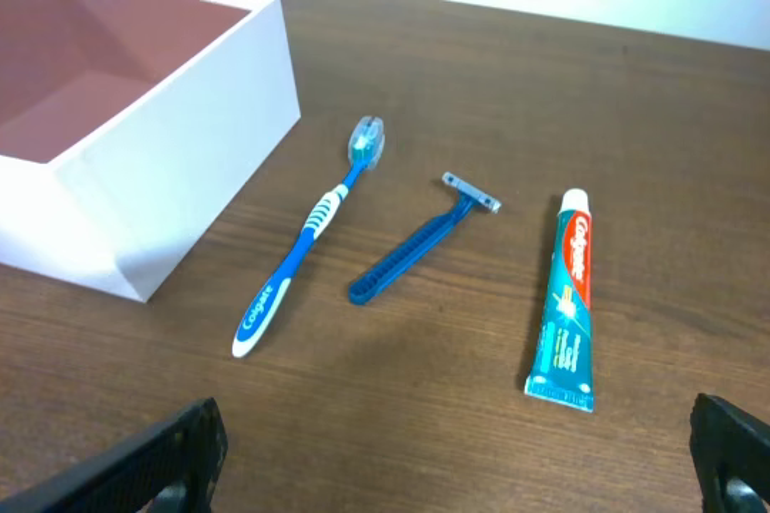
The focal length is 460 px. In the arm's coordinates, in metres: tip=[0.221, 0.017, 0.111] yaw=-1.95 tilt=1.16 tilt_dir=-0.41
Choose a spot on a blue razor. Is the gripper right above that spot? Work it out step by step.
Blue razor: at (388, 270)
Spot straight below the gripper: below the image
Gap right in the image ~ -0.027 m
Gap up in the image ~ 0.137 m
Image right, in the arm's axes = (cos(yaw), sin(yaw)) = (cos(-1.95), sin(-1.95)) = (-0.370, -0.929)
Image up, in the arm's axes = (-sin(yaw), cos(yaw)) = (0.929, -0.370)
Move = gap right * image right + gap up * image up = -0.027 * (-0.370, -0.929) + 0.137 * (0.929, -0.370) = (0.137, -0.026) m
Goal = tip + move = (0.221, 0.017) + (0.137, -0.026) = (0.358, -0.009) m
Length of the move = sqrt(0.137**2 + (-0.026)**2) = 0.139 m
Lined up (within 0.02 m)? 0.139 >= 0.02, so no
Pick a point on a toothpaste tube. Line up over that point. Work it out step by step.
Toothpaste tube: at (559, 382)
Spot straight below the gripper: below the image
Gap right in the image ~ 0.065 m
Gap up in the image ~ 0.069 m
Image right, in the arm's axes = (cos(yaw), sin(yaw)) = (cos(-1.95), sin(-1.95)) = (-0.370, -0.929)
Image up, in the arm's axes = (-sin(yaw), cos(yaw)) = (0.929, -0.370)
Move = gap right * image right + gap up * image up = 0.065 * (-0.370, -0.929) + 0.069 * (0.929, -0.370) = (0.040, -0.086) m
Goal = tip + move = (0.221, 0.017) + (0.040, -0.086) = (0.261, -0.069) m
Length of the move = sqrt(0.040**2 + (-0.086)**2) = 0.095 m
Lined up before moving (within 0.02 m)? 0.095 >= 0.02, so no
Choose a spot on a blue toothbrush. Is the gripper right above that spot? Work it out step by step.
Blue toothbrush: at (367, 141)
Spot straight below the gripper: below the image
Gap right in the image ~ -0.051 m
Gap up in the image ~ 0.239 m
Image right, in the arm's axes = (cos(yaw), sin(yaw)) = (cos(-1.95), sin(-1.95)) = (-0.370, -0.929)
Image up, in the arm's axes = (-sin(yaw), cos(yaw)) = (0.929, -0.370)
Move = gap right * image right + gap up * image up = -0.051 * (-0.370, -0.929) + 0.239 * (0.929, -0.370) = (0.241, -0.041) m
Goal = tip + move = (0.221, 0.017) + (0.241, -0.041) = (0.462, -0.024) m
Length of the move = sqrt(0.241**2 + (-0.041)**2) = 0.244 m
Lined up (within 0.02 m)? 0.244 >= 0.02, so no
